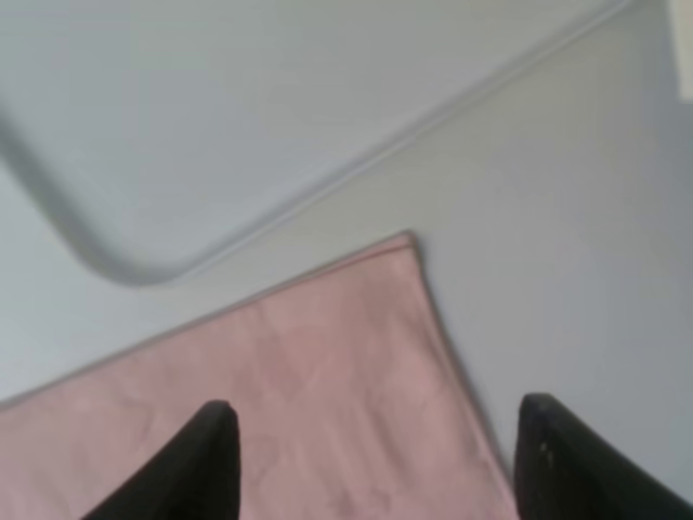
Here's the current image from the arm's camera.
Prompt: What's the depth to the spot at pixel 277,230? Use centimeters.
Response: Around 31.4 centimeters.

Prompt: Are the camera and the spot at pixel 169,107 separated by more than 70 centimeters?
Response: no

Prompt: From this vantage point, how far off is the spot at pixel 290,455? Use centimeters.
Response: About 32.5 centimeters from the camera.

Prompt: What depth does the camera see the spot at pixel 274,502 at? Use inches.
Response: Maybe 12.8 inches.

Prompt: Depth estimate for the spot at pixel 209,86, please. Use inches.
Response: 11.8 inches or so.

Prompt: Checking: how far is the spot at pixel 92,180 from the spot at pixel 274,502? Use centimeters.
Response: ~17.6 centimeters

